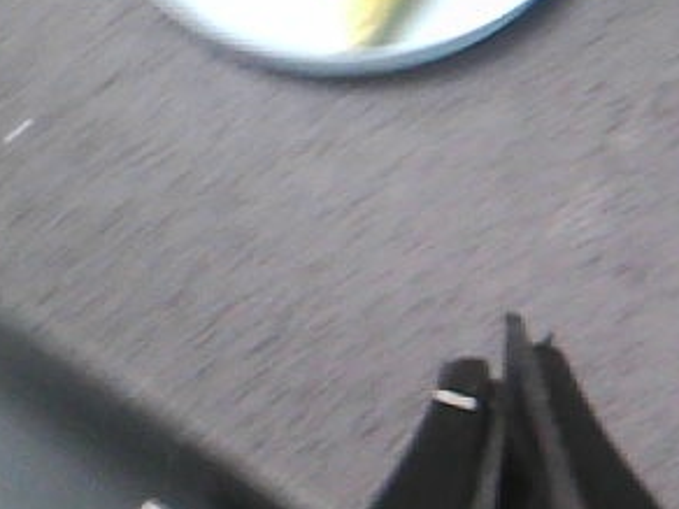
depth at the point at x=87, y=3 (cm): 44.6
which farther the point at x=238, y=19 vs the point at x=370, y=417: point at x=238, y=19
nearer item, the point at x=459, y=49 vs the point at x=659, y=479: point at x=659, y=479
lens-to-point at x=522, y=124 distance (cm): 40.3
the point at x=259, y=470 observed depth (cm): 34.8
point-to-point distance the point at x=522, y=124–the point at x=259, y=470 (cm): 14.9
